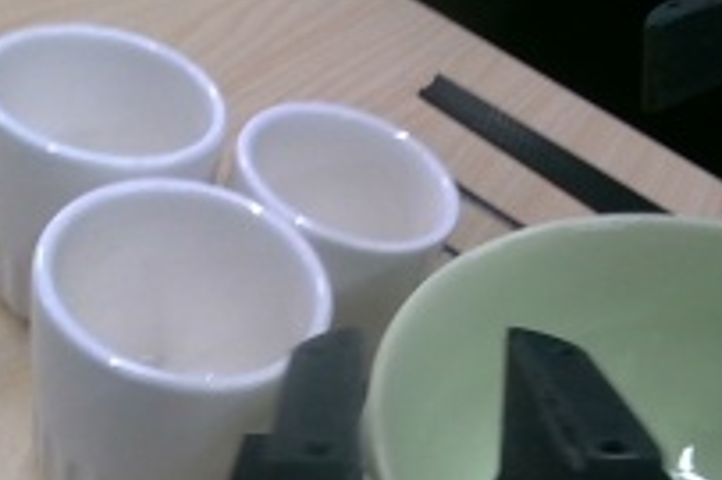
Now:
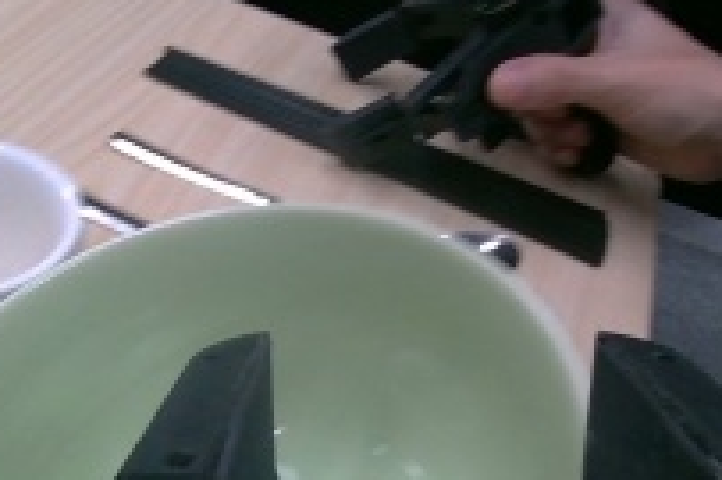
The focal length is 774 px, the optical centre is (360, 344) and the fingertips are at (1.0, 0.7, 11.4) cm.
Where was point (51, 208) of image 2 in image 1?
[432, 188]
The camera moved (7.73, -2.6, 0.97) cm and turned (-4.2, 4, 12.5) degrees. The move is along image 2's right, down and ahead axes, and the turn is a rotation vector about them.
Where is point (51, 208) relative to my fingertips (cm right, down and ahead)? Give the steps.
Match in image 1: (432, 188)
Lens distortion: small
Corrected for the turn = (432, 188) rotated by (4.2, -4, -12.5) degrees = (337, 123)
Shift in x = 337 - 51 = 286 px
Pixels from centre = 337 - 360 = -23 px
Depth = (focal length * move right - pixels from centre * move ahead) / shift = (774 * 7.73 - (-23) * 0.97) / 286 = (5983.02 - (-22.31)) / 286 = 6005.33 / 286 = 21.0 cm
Right of the camera = (x - centre x) * depth / focal length = (51 - 360) * 21.0 / 774 = -8.4 cm
Down from the camera = (y - centre y) * depth / focal length = (208 - 344) * 21.0 / 774 = -3.7 cm
From the fingertips = (right, down, depth) - fingertips = (-8.4, -3.7, 21.0) - (1.0, 0.7, 11.4) = (-9.4, -4.4, 9.6) cm
Would the fingertips close on that exact spot? no
